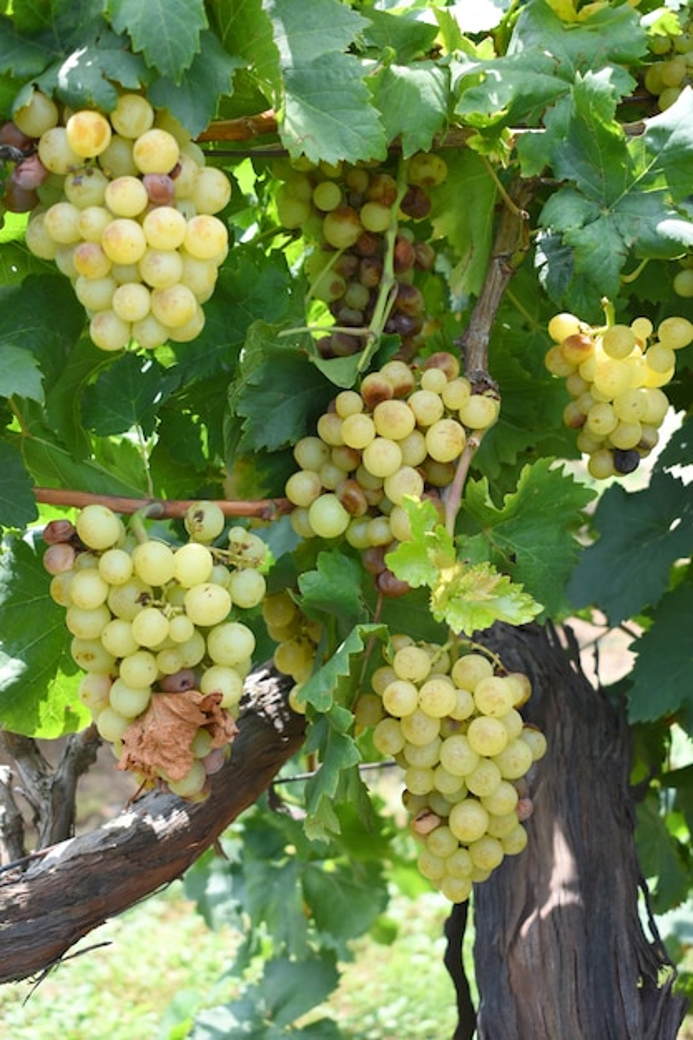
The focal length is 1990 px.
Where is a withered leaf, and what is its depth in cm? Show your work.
Pixel: (175, 733)
Endpoints: (118, 766), (220, 706)
Apparent size = sqrt((220 - 118)**2 + (766 - 706)**2) = 118 px
Physical size ~ 5.7 cm
Distance from the camera = focal length * physical size / apparent size = 1990 * 5.7 / 118 = 96.1 cm
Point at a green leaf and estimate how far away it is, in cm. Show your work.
Pixel: (532, 529)
Endpoints: (524, 467), (557, 615)
Apparent size = sqrt((557 - 524)**2 + (615 - 467)**2) = 152 px
Physical size ~ 8.3 cm
Distance from the camera = focal length * physical size / apparent size = 1990 * 8.3 / 152 = 108.7 cm
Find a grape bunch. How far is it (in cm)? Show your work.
Pixel: (160, 635)
Endpoints: (103, 505), (190, 794)
Apparent size = sqrt((190 - 103)**2 + (794 - 505)**2) = 302 px
Physical size ~ 14.8 cm
Distance from the camera = focal length * physical size / apparent size = 1990 * 14.8 / 302 = 97.5 cm
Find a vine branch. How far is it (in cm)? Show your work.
Pixel: (160, 504)
Endpoints: (34, 494), (289, 510)
Apparent size = sqrt((289 - 34)**2 + (510 - 494)**2) = 256 px
Physical size ~ 13.1 cm
Distance from the camera = focal length * physical size / apparent size = 1990 * 13.1 / 256 = 101.8 cm
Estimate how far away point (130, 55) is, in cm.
91.2
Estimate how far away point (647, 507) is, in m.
1.352
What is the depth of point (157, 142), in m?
0.910
